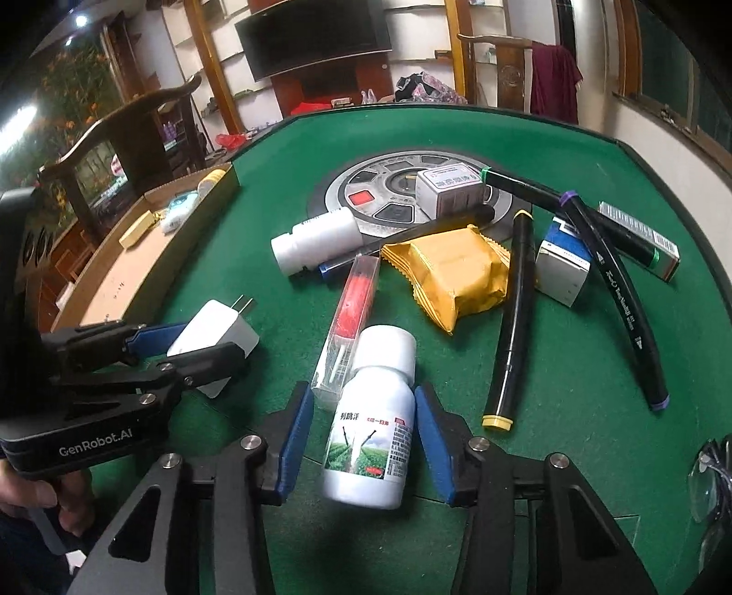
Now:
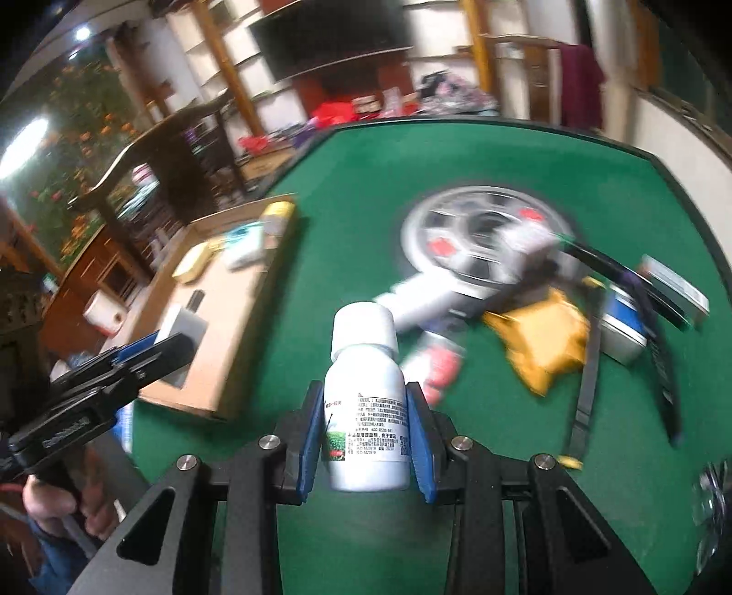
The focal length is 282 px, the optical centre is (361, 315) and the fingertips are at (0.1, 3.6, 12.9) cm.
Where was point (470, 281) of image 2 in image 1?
[379, 223]
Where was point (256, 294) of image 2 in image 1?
[171, 242]
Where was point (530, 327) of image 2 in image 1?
[435, 255]
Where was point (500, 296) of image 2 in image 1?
[407, 233]
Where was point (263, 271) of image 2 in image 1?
[185, 223]
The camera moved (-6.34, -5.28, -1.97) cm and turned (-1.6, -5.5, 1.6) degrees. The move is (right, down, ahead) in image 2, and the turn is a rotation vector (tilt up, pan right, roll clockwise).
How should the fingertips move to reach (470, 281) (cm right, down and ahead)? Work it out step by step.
Same point in image 1: (379, 223)
Lens distortion: small
With the camera's turn undone = (379, 223) rotated by (1.6, 5.5, -1.6) degrees = (404, 212)
Parallax in y = 212 − 281 = -69 px
Pixels from centre = 212 − 315 = -103 px
Depth = (focal length × move down − pixels from centre × move ahead) / parallax = (282 × (-5.28) − (-103) × (-1.97)) / (-69) = (-1488.96 − 202.91) / (-69) = -1691.87 / (-69) = 24.5 cm
Right of the camera ≈ 10.0 cm
Down from the camera ≈ -3.2 cm
Offset = (right, down, depth) − fingertips = (10.0, -3.2, 24.5) − (0.1, 3.6, 12.9) = (9.9, -6.8, 11.6) cm
Between the fingers? no
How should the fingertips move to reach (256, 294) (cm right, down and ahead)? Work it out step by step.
Same point in image 1: (171, 242)
Lens distortion: too large to triangulate
Estimated depth ≈ 27.3 cm
Right of the camera ≈ -10.7 cm
Down from the camera ≈ -2.1 cm
Offset = (right, down, depth) − fingertips = (-10.7, -2.1, 27.3) − (0.1, 3.6, 12.9) = (-10.8, -5.7, 14.4) cm
Between the fingers? no
